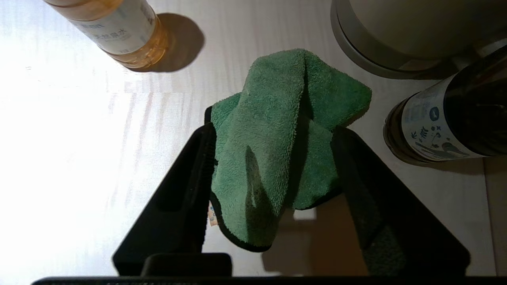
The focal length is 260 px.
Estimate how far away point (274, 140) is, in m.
0.183
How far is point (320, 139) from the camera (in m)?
0.235
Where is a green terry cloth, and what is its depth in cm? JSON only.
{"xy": [271, 154], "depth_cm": 18.1}
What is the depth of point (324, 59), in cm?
28.5
